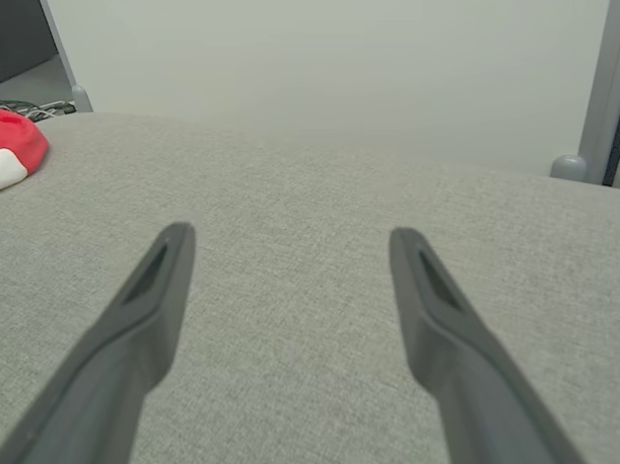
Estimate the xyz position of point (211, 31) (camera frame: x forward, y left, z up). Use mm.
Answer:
(796, 161, 329)

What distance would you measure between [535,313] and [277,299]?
130 mm

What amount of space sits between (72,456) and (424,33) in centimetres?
64.9

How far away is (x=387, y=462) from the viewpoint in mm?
193

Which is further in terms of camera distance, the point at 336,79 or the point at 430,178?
the point at 336,79

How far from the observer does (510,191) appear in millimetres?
355

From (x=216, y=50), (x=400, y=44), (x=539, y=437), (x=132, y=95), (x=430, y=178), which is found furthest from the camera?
(x=132, y=95)

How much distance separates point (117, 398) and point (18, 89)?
2417mm

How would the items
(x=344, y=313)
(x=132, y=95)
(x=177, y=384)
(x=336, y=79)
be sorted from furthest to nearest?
(x=132, y=95) > (x=336, y=79) > (x=344, y=313) > (x=177, y=384)

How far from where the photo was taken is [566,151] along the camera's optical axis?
2.005ft

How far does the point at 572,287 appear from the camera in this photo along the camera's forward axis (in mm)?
260

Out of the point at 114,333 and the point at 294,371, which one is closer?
the point at 114,333

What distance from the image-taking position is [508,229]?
1.013 ft

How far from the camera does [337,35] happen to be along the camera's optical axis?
0.683 m

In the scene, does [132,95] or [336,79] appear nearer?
[336,79]

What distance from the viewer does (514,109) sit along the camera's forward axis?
0.615 metres

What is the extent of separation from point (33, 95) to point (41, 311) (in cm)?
204.3

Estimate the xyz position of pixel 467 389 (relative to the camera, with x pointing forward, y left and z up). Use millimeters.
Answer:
(74, -23, -23)

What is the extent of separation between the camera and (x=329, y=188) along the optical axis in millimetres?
372

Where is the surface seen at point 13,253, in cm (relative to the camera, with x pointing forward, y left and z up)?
(33.6, 20.4, -1.5)

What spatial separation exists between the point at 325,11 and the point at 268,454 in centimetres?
61.6

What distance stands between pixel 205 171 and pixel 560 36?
16.64 inches

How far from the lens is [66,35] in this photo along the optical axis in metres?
0.989
